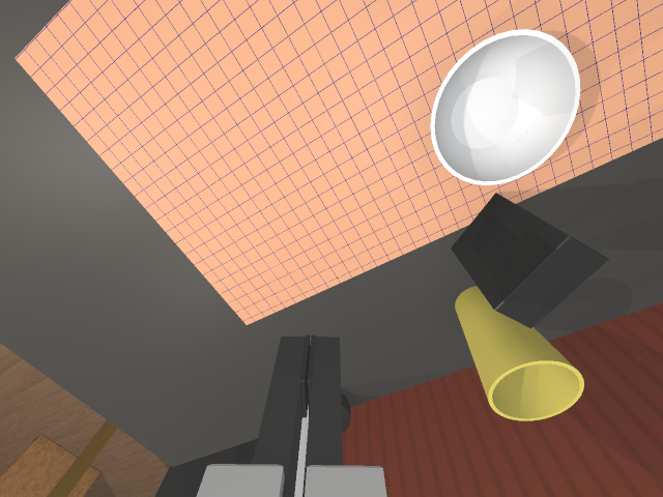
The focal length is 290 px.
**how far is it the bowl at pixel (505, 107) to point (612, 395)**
51.4 cm

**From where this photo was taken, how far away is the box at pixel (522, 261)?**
19.5 cm

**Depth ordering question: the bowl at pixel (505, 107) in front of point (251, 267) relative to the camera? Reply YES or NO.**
YES

